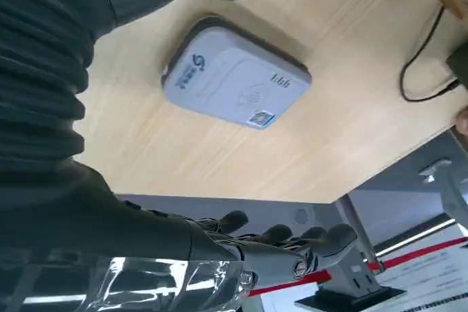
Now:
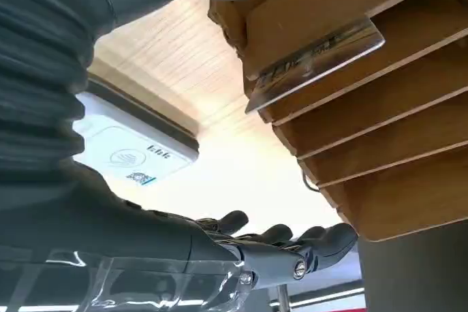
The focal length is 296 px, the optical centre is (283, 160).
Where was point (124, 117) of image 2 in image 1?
[251, 47]
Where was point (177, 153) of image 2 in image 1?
[296, 79]
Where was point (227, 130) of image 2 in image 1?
[331, 47]
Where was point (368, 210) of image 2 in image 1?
out of view
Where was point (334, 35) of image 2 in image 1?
out of view
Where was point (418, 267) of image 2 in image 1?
out of view
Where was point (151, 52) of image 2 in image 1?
out of view
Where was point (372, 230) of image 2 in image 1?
out of view
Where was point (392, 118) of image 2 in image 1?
out of view
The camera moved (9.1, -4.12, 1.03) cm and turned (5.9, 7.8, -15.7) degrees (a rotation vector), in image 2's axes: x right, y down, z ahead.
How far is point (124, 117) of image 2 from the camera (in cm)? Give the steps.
In image 1: (251, 47)
Lens distortion: small
With the camera's turn undone = (251, 47) rotated by (-5.9, -7.8, 15.7) degrees = (239, 69)
Parallax in x = 239 - 124 = 115 px
Pixels from centre = 239 - 283 = -44 px
Depth = (focal length × move right - pixels from centre × move ahead) / parallax = (296 × 9.1 - (-44) × 1.03) / 115 = (2693.6 - (-45.32)) / 115 = 2738.92 / 115 = 23.8 cm
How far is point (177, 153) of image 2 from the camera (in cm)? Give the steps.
In image 1: (296, 79)
Lens distortion: small
With the camera's turn undone = (296, 79) rotated by (-5.9, -7.8, 15.7) degrees = (273, 112)
Parallax in x = 273 - 177 = 96 px
Pixels from centre = 273 - 283 = -10 px
Depth = (focal length × move right - pixels from centre × move ahead) / parallax = (296 × 9.1 - (-10) × 1.03) / 96 = (2693.6 - (-10.3)) / 96 = 2703.9 / 96 = 28.2 cm
